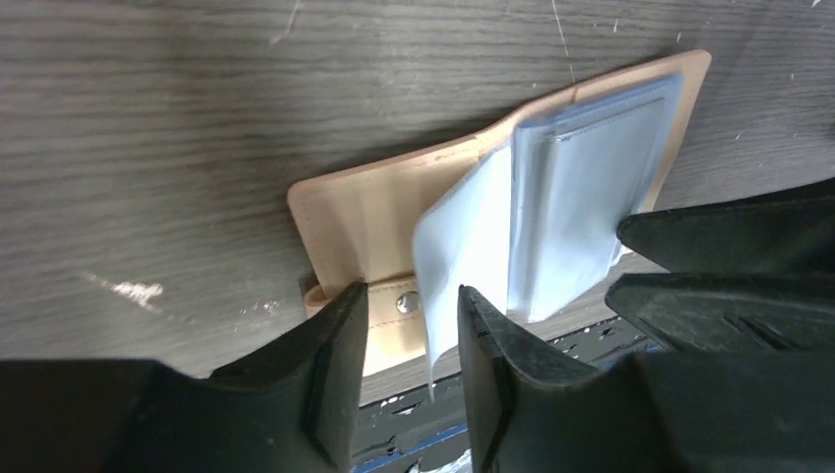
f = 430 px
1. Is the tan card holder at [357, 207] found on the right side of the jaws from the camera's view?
no
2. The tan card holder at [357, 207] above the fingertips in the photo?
Yes.
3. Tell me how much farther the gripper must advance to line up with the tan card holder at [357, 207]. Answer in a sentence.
The along-axis distance from the fingertips to the tan card holder at [357, 207] works out to 0.006 meters.
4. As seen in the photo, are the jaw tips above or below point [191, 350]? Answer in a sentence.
The jaw tips appear above point [191, 350] in the photo.
